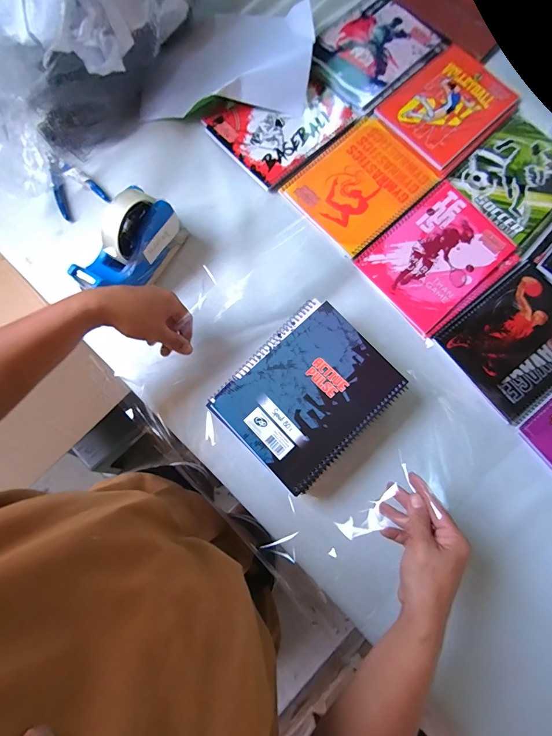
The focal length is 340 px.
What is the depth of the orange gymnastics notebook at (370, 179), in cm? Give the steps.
Endpoints: (315, 224), (405, 142)
Real span ≈ 18.7 cm
Apparent span = √((405 - 315)² + (224 - 142)²) = 122 px
Distance from the camera = focal length × real span / apparent span = 340 × 18.7 / 122 = 52.1 cm
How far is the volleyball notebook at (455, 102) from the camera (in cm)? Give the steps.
Endpoints: (408, 144), (486, 69)
Real span ≈ 17.5 cm
Apparent span = √((486 - 408)² + (144 - 69)²) = 108 px
Distance from the camera = focal length × real span / apparent span = 340 × 17.5 / 108 = 55.1 cm
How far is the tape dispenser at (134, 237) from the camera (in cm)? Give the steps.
Endpoints: (141, 190), (82, 289)
Real span ≈ 15.3 cm
Apparent span = √((141 - 82)² + (289 - 190)²) = 115 px
Distance from the camera = focal length × real span / apparent span = 340 × 15.3 / 115 = 45.2 cm
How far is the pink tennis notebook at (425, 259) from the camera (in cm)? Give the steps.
Endpoints: (391, 302), (484, 215)
Real span ≈ 18.8 cm
Apparent span = √((484 - 391)² + (302 - 215)²) = 127 px
Distance from the camera = focal length × real span / apparent span = 340 × 18.8 / 127 = 50.3 cm
